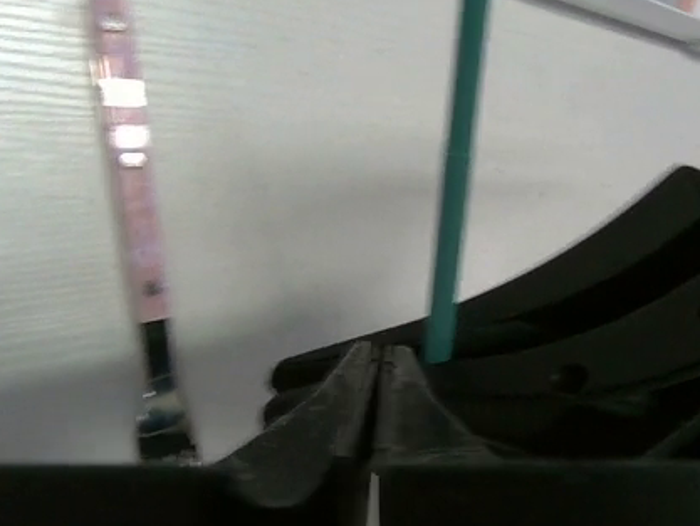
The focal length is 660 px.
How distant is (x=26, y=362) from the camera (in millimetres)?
235

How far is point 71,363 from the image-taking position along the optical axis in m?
0.243

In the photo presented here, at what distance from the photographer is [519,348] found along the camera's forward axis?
0.158m

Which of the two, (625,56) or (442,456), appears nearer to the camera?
(442,456)

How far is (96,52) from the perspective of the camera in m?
0.234

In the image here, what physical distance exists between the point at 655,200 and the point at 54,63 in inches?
7.70

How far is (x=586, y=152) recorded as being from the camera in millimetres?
397

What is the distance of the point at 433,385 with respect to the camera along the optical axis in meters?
0.155

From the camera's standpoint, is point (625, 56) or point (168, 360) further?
point (625, 56)

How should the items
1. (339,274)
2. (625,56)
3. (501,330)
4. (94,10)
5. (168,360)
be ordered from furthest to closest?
(625,56)
(339,274)
(168,360)
(94,10)
(501,330)

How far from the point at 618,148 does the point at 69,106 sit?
325 millimetres

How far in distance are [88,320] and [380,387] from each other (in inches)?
6.48

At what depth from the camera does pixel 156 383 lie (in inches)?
10.12

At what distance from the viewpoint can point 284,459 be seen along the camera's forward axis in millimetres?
83

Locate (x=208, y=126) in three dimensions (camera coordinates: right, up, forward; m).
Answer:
(-0.054, 0.053, 0.263)

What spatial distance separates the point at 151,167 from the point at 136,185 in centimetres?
1.3

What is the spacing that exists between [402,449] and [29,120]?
0.195 metres

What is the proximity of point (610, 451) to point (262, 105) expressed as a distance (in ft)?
0.639

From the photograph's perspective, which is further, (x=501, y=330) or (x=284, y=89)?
(x=284, y=89)

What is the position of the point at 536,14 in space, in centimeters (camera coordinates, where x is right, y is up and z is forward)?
(10.3, 13.7, 36.0)

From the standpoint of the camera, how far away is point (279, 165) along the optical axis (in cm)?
28.2

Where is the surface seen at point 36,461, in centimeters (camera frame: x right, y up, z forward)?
(-11.1, -7.1, 24.0)

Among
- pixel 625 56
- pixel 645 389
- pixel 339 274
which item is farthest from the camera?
pixel 625 56
